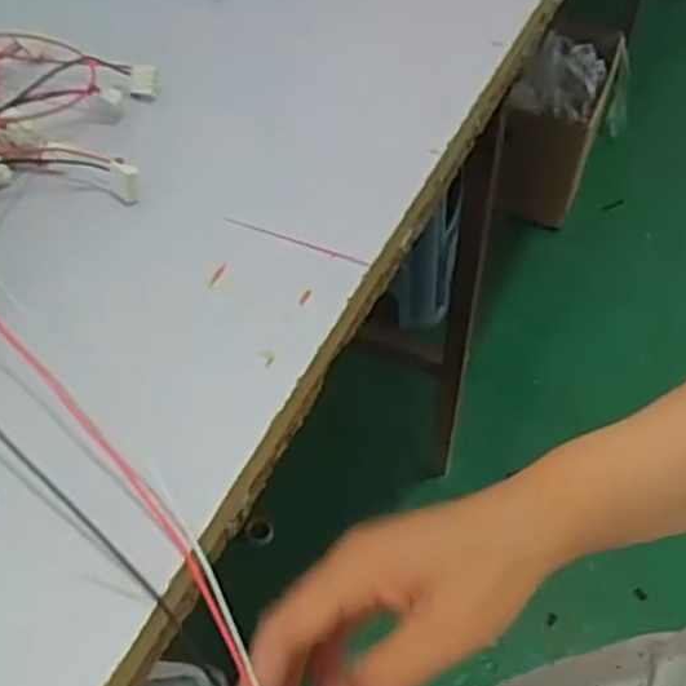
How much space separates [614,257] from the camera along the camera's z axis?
1720 mm

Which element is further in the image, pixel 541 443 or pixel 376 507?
pixel 541 443

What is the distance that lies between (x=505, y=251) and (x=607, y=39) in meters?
0.475

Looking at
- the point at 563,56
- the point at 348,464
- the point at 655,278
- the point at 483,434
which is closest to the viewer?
the point at 348,464

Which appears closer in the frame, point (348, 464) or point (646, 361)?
point (348, 464)

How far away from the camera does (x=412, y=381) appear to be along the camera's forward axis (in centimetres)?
104.0

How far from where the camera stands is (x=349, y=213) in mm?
2038

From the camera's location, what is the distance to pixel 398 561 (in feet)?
1.040

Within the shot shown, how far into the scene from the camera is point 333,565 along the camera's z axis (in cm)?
31.9

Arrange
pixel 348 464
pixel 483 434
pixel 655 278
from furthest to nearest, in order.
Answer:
pixel 655 278 > pixel 483 434 > pixel 348 464

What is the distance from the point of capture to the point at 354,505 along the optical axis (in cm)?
111.5

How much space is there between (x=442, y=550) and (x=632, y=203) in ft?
5.141

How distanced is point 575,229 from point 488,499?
143.2 centimetres

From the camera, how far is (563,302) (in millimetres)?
1726

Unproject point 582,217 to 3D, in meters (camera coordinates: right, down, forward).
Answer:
(0.513, -0.268, 1.685)

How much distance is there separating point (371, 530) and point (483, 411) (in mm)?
950

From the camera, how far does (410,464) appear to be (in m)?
1.129

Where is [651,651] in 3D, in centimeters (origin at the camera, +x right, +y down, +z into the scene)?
(18.2, 18.3, 45.3)

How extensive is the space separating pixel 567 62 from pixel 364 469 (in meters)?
0.964

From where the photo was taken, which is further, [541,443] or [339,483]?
[541,443]

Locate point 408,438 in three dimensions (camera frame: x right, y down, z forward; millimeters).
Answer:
(93, 132, 1100)

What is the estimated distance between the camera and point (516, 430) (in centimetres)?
124.1
